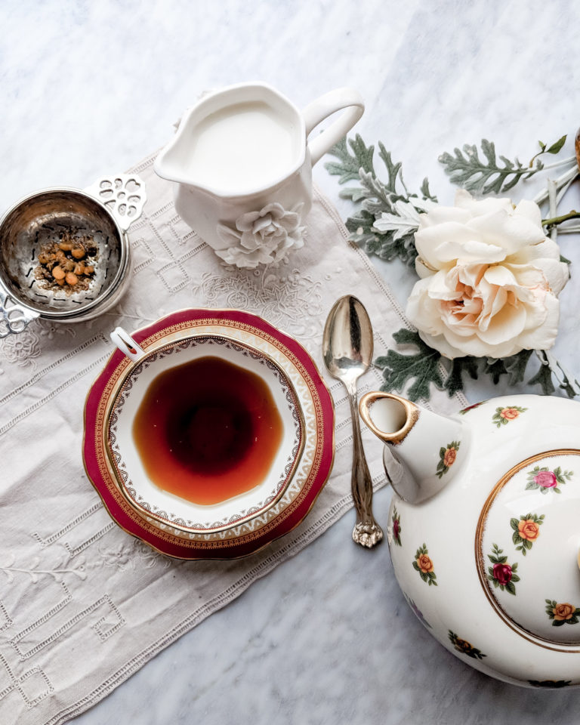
Operator: How far back from the lens is the spoon handle at (362, 486)?
Robot: Roughly 49.4cm.
Operator: How much distance separates the camera from the silver spoon at (350, 369)?
Robot: The depth is 50.0cm.
Operator: How far does the camera sit from the white rose at (485, 279)?
Robot: The depth is 44.7cm.
